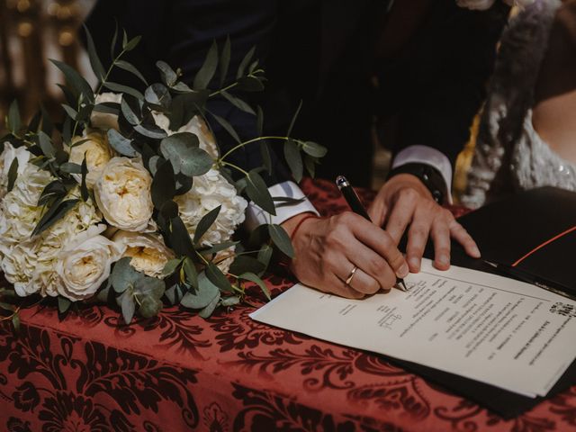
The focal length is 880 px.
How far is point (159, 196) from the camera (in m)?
0.74
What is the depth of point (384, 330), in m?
0.74
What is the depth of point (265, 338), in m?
0.74
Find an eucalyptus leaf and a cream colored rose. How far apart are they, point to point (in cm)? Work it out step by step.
Eucalyptus leaf: at (94, 57), depth ≈ 79.4 cm
Cream colored rose: at (85, 264), depth ≈ 75.3 cm
Gap across the image ≈ 18.4 cm
Depth gap = 79.4 - 75.3 = 4.1 cm
Total distance = √(gap across the image² + depth gap²) = √(18.4² + 4.1²) = 18.9 cm
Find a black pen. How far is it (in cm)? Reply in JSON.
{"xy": [359, 211], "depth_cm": 85.3}
